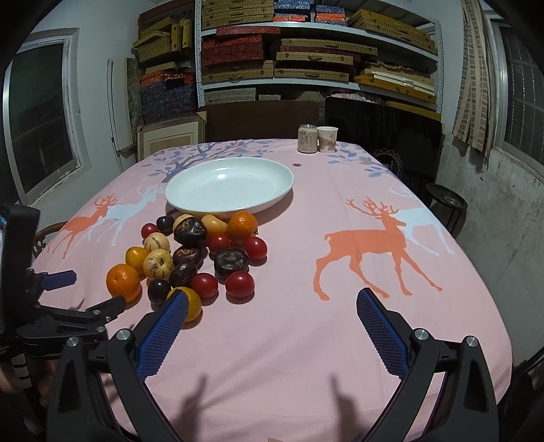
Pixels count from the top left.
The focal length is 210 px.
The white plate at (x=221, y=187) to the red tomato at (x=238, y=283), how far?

Around 28cm

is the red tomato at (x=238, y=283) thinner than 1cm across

No

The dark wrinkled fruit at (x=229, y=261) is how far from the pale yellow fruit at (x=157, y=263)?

Around 9cm

